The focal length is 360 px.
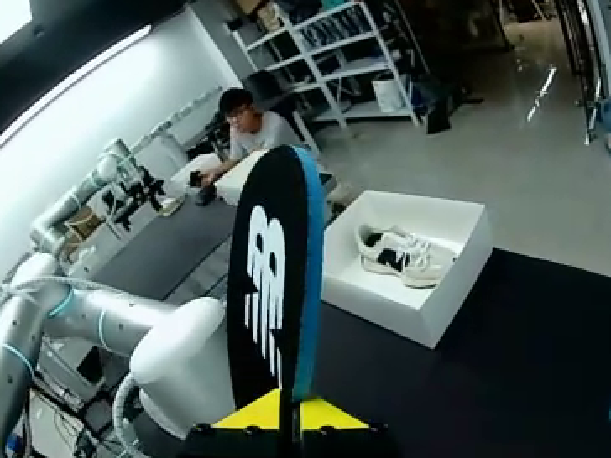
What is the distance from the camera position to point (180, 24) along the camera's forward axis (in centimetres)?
419.4

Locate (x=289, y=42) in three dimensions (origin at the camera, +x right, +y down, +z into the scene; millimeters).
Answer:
(-196, -2583, 4391)

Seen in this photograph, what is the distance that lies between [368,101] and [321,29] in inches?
47.52

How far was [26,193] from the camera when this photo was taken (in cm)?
335.4

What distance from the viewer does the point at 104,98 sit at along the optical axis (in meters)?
3.813

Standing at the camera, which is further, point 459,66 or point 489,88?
point 459,66

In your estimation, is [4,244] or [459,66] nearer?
[4,244]

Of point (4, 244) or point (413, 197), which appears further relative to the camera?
point (4, 244)

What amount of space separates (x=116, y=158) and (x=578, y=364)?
1.712 meters

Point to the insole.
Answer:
[272,279]

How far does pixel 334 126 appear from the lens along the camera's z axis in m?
4.542

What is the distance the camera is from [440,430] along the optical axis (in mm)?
519

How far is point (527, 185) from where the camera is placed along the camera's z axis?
2037mm

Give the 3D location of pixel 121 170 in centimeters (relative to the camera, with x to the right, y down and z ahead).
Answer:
(-81.4, -27.8, 141.1)

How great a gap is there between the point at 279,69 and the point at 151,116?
1890mm

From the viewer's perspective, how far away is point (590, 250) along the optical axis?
142.7 centimetres

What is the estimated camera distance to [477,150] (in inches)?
103.19

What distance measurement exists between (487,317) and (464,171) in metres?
2.116
